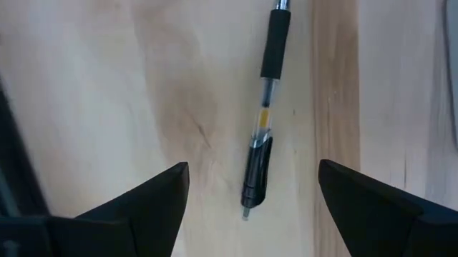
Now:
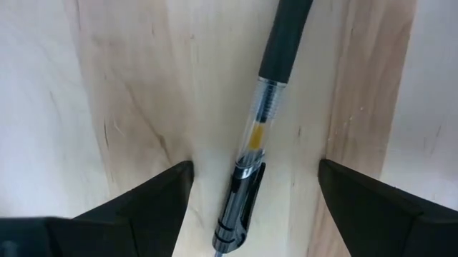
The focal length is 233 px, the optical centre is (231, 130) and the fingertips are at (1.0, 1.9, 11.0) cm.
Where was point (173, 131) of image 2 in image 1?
[208, 122]
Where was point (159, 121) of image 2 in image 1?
[198, 115]
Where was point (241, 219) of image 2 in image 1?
[260, 180]
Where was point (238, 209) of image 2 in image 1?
[257, 172]
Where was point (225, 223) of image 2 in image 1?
[248, 183]
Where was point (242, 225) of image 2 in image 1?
[261, 185]
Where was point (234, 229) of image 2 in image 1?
[255, 187]
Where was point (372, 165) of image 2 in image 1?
[350, 134]
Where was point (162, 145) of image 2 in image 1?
[201, 132]
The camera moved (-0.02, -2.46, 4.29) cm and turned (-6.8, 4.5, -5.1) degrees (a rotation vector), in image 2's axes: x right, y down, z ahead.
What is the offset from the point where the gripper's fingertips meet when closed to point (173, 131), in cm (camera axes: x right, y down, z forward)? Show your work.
Match in image 1: (208, 122)
Lens distortion: small
Corrected for the turn = (208, 122) rotated by (6.8, -4.5, 5.1) degrees = (191, 91)
Parallax in y = 91 − 131 = -40 px
Pixels from centre = 91 − 130 = -39 px
Depth = (focal length × move down − pixels from centre × move ahead) / parallax = (233 × (-2.46) − (-39) × 4.29) / (-40) = (-573.18 − (-167.31)) / (-40) = -405.87 / (-40) = 10.1 cm
Right of the camera = (x − centre x) × depth / focal length = (173 − 231) × 10.1 / 233 = -2.5 cm
Down from the camera = (y − centre y) × depth / focal length = (131 − 130) × 10.1 / 233 = 0.0 cm
From the fingertips = (right, down, depth) − fingertips = (-2.5, 0.0, 10.1) − (1.0, 1.9, 11.0) = (-3.5, -1.9, -0.9) cm
Between the fingers? no
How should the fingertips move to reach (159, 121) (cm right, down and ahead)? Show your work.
Match in image 1: (198, 115)
Lens distortion: small
Corrected for the turn = (198, 115) rotated by (6.8, -4.5, 5.1) degrees = (181, 83)
Parallax in y = 83 − 121 = -38 px
Pixels from centre = 83 − 130 = -47 px
Depth = (focal length × move down − pixels from centre × move ahead) / parallax = (233 × (-2.46) − (-47) × 4.29) / (-38) = (-573.18 − (-201.63)) / (-38) = -371.55 / (-38) = 9.8 cm
Right of the camera = (x − centre x) × depth / focal length = (159 − 231) × 9.8 / 233 = -3.0 cm
Down from the camera = (y − centre y) × depth / focal length = (121 − 130) × 9.8 / 233 = -0.4 cm
From the fingertips = (right, down, depth) − fingertips = (-3.0, -0.4, 9.8) − (1.0, 1.9, 11.0) = (-4.0, -2.3, -1.2) cm
Between the fingers? no
